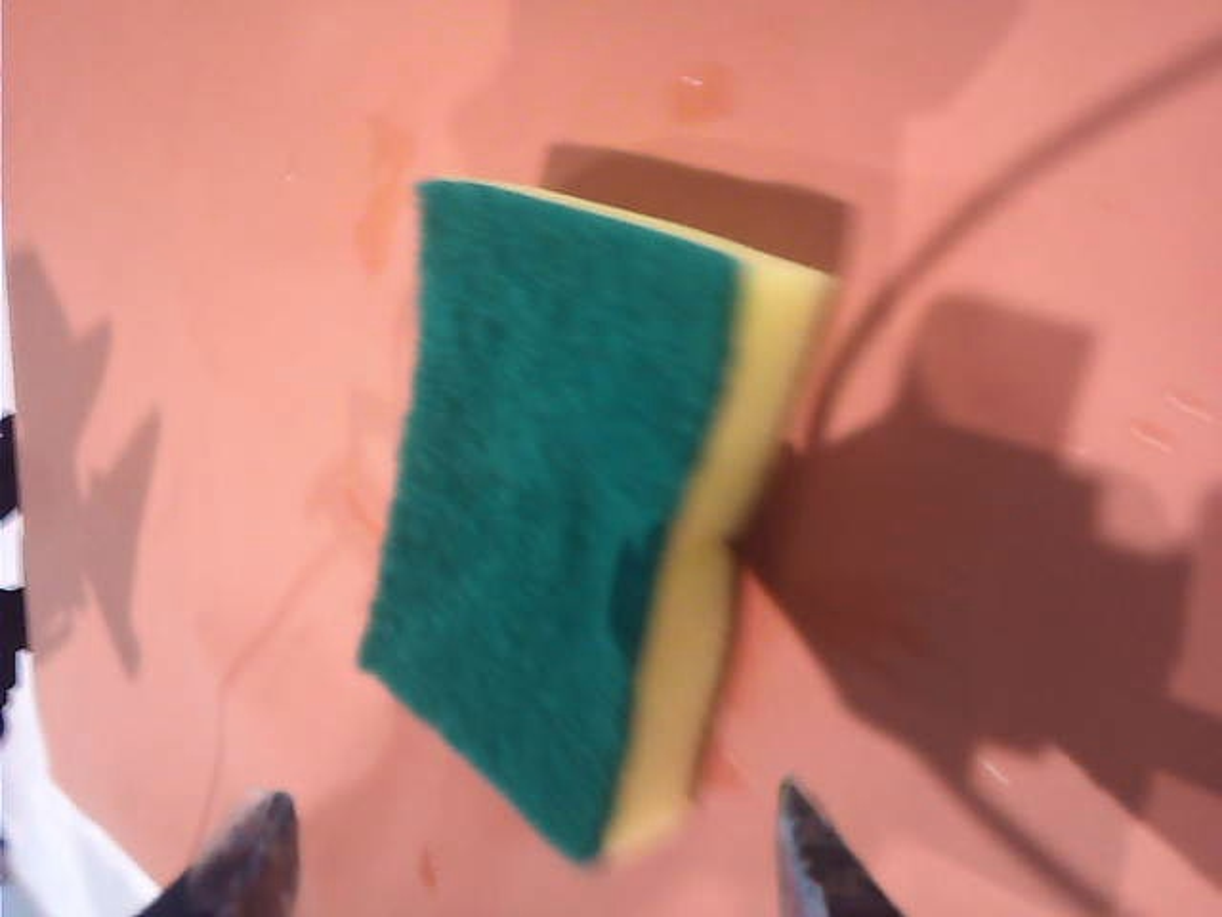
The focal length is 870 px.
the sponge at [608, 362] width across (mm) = 66
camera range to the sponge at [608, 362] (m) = 0.13
